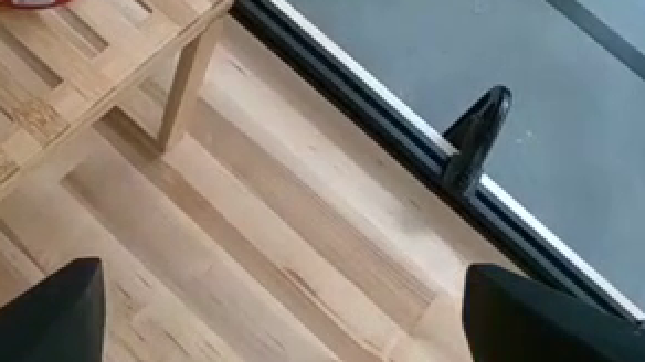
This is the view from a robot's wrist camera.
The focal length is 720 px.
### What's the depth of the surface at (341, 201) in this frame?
In camera coordinates, the surface at (341, 201) has a depth of 50.4 cm.

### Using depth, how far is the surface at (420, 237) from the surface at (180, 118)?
distance from the surface at (420, 237) to the surface at (180, 118) is roughly 19.0 cm

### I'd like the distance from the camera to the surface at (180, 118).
Looking through the camera, the surface at (180, 118) is about 44.1 cm away.

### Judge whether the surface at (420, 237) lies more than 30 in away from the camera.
no

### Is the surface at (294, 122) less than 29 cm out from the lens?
no

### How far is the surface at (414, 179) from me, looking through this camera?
The surface at (414, 179) has a depth from the camera of 53.0 cm.

